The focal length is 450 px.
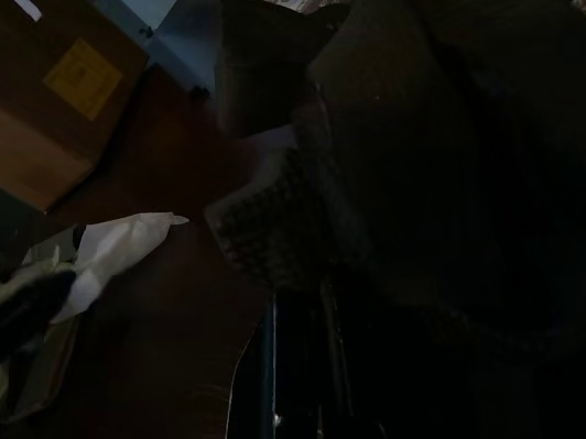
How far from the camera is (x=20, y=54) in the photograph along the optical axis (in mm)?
472

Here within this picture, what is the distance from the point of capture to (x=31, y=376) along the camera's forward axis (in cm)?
30.9

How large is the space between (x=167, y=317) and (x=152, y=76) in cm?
45.9

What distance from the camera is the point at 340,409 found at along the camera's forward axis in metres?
0.064

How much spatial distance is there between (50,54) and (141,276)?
0.362m

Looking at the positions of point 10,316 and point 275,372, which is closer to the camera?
point 275,372

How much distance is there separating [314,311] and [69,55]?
22.56 inches

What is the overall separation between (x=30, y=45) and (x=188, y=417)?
47.7cm

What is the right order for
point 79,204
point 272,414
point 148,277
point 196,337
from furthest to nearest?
point 79,204
point 148,277
point 196,337
point 272,414

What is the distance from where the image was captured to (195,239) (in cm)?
27.7

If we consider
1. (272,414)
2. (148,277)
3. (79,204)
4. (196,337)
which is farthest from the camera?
(79,204)

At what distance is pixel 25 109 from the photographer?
1.508 feet

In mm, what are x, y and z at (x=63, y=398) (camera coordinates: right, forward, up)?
(-144, 273, -113)

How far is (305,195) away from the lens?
7.3cm

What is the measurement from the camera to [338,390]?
0.216 feet

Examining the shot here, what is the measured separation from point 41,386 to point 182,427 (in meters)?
0.153

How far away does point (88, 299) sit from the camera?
0.301m

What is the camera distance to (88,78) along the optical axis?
54.4 centimetres

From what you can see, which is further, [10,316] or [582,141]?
[10,316]

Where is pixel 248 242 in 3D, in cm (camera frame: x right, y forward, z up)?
(-0.8, 7.7, -0.4)

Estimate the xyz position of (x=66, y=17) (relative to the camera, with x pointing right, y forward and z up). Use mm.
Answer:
(-288, 551, 257)

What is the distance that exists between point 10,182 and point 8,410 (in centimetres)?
31.4

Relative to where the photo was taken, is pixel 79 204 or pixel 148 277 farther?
pixel 79 204
